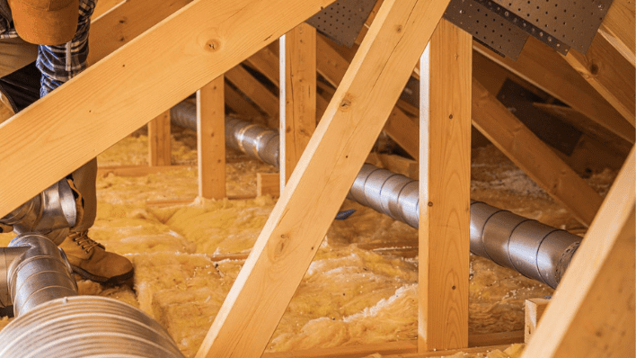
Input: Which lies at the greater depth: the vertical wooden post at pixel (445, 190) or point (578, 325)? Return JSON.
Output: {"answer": "vertical wooden post at pixel (445, 190)"}
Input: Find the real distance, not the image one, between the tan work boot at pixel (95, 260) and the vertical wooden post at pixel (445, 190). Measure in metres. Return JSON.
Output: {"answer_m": 1.39}
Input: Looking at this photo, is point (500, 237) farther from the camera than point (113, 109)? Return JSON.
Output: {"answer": true}
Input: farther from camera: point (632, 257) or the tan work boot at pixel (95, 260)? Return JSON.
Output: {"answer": "tan work boot at pixel (95, 260)"}
